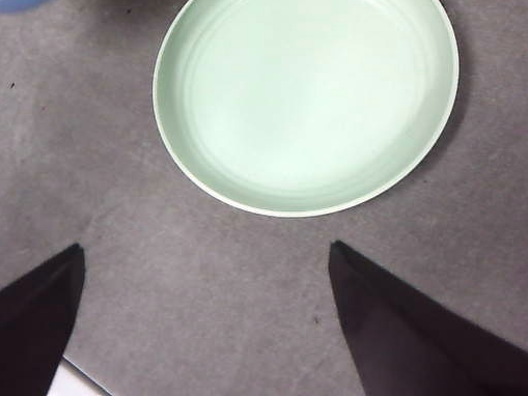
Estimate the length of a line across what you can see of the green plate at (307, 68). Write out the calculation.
Actual size: about 20.0 cm
Edges: (158, 128), (453, 30)
Size in pixels = sqrt((453 - 158)^2 + (128 - 30)^2) = 311 px
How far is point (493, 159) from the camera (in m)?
0.29
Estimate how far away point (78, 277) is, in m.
0.12
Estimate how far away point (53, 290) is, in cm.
10.1
